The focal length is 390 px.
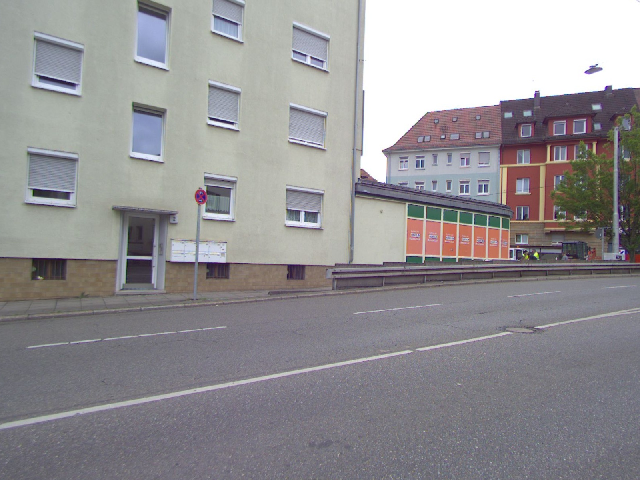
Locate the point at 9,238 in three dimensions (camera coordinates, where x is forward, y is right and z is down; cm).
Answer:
(981, -776, -4)

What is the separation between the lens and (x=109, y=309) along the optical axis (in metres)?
9.03

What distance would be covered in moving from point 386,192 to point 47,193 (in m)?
11.8

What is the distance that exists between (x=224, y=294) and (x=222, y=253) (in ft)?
5.45

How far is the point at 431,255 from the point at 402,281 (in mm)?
4279

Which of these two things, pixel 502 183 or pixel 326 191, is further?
pixel 502 183

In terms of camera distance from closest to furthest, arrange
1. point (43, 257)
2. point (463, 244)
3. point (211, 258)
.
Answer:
1. point (43, 257)
2. point (211, 258)
3. point (463, 244)

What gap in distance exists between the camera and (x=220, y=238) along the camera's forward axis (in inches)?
502

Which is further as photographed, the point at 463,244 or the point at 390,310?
the point at 463,244

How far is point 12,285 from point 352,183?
444 inches

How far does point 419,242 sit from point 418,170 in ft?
119

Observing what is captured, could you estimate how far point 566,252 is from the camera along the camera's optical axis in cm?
2444

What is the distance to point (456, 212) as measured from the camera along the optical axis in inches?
757

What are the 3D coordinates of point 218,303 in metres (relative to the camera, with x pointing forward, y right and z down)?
(10.14, -2.62, 1.57)

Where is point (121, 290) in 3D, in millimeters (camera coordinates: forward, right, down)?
(11119, -5615, 1377)

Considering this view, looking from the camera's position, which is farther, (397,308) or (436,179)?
(436,179)

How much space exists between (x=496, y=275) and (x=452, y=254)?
2311 millimetres

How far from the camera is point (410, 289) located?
13.1 m

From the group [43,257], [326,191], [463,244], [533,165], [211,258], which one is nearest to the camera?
[43,257]

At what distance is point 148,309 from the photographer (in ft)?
30.0

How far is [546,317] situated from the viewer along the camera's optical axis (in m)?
8.07

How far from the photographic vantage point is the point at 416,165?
52.4 m

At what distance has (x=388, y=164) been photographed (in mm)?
53450
